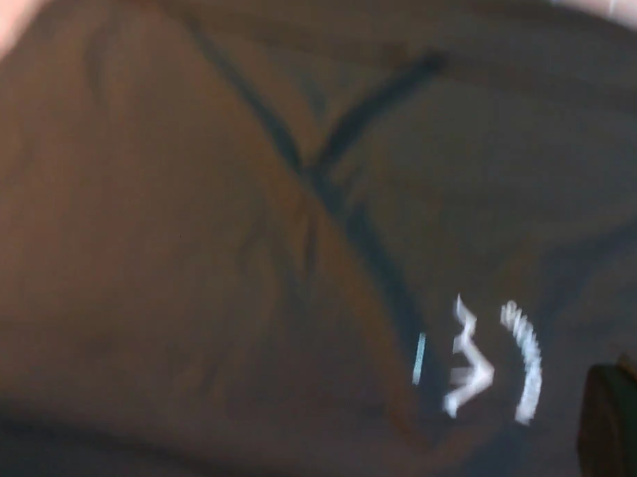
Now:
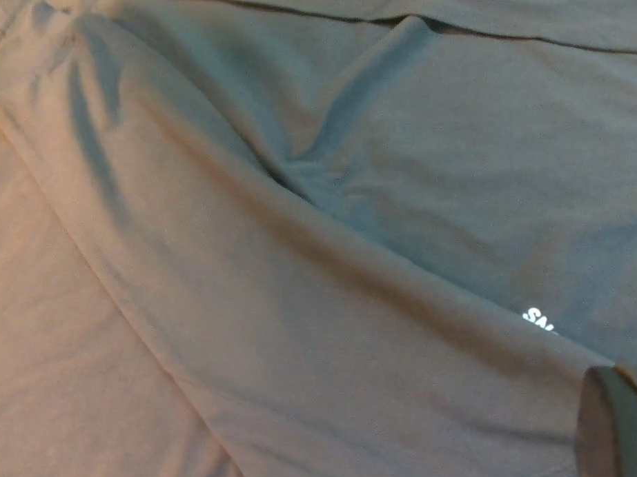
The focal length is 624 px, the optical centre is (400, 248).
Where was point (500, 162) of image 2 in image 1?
[488, 182]
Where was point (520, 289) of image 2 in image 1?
[501, 293]
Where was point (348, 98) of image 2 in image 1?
[356, 118]
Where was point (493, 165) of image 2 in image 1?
[482, 185]
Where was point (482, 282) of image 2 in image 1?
[467, 285]
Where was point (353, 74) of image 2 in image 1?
[361, 97]
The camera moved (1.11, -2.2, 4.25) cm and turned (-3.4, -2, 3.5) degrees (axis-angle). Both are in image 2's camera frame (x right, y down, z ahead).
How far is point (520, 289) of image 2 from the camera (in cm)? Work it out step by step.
Same point in image 1: (501, 293)
Lens distortion: small
With the camera's turn undone = (501, 293) rotated by (3.4, 2, -3.5) degrees = (525, 249)
Disparity in y = 249 - 289 = -40 px
Pixels from centre = 249 - 248 = 1 px
Depth = (focal length * move down - pixels from centre * move ahead) / disparity = (624 * (-2.2) - 1 * 4.25) / (-40) = (-1372.8 - 4.25) / (-40) = -1377.05 / (-40) = 34.4 cm
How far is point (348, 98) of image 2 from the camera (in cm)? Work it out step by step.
Same point in image 1: (356, 118)
Lens distortion: small
With the camera's turn undone = (356, 118) rotated by (3.4, 2, -3.5) degrees = (368, 81)
Disparity in x = 368 - 348 = 20 px
Pixels from centre = 368 - 400 = -32 px
Depth = (focal length * move right - pixels from centre * move ahead) / disparity = (624 * 1.11 - (-32) * 4.25) / 20 = (692.64 - (-136)) / 20 = 828.64 / 20 = 41.4 cm
